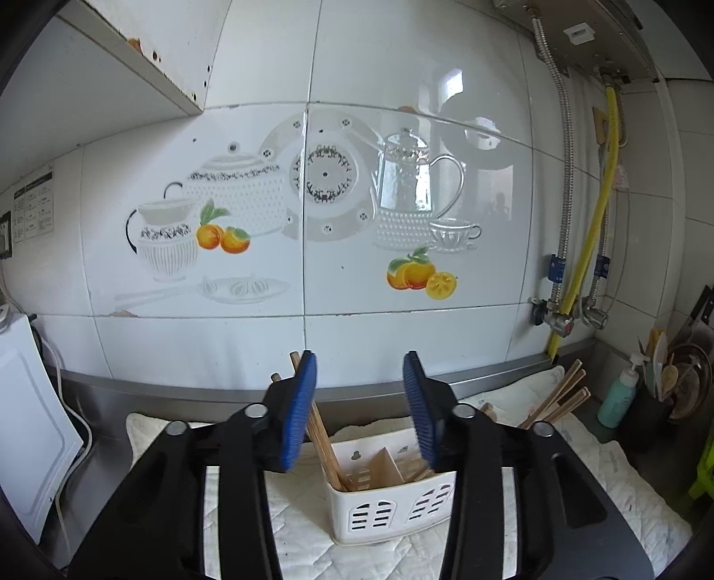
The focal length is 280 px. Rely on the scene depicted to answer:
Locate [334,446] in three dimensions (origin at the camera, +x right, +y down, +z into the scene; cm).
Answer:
(-2.4, 14.8, 22.7)

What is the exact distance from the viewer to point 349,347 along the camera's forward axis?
34.9 cm

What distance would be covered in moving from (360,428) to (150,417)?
1.024 ft

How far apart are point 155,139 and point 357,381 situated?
415 millimetres

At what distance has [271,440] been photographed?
0.071 m

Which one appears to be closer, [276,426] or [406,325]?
[276,426]

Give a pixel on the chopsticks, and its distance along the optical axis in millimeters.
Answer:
(323,440), 209 millimeters

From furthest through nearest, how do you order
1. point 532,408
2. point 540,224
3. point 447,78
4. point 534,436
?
point 532,408 > point 540,224 > point 447,78 > point 534,436

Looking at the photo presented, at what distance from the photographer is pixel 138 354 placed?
288 millimetres

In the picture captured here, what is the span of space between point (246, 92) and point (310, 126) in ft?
0.297

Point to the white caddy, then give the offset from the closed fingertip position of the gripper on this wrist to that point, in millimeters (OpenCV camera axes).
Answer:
[392, 504], offset (30, 162, 61)

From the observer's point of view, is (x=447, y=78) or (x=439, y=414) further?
(x=447, y=78)

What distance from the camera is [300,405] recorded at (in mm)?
91

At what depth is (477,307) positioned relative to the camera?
0.376 meters

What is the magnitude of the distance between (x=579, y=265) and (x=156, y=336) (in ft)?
2.204

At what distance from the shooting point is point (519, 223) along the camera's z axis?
352 mm

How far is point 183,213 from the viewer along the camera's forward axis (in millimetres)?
258

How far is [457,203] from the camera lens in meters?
0.324

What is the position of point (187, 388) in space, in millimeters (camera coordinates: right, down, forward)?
(-245, 142, 315)
